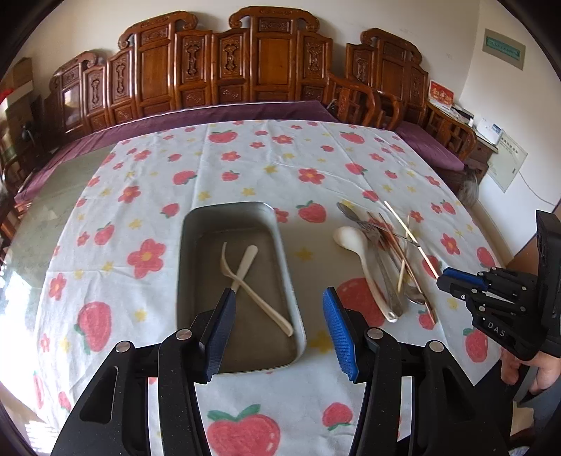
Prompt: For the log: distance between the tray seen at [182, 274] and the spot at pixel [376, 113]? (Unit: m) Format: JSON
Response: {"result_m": 0.869}

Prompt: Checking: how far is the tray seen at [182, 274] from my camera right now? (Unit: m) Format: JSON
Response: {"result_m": 0.227}

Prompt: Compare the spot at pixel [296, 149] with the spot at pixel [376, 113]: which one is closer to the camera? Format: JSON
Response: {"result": "spot at pixel [296, 149]"}

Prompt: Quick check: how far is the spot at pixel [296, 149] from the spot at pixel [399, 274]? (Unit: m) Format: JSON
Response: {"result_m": 0.370}

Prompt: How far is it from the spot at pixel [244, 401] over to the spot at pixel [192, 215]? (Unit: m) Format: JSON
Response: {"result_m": 0.240}

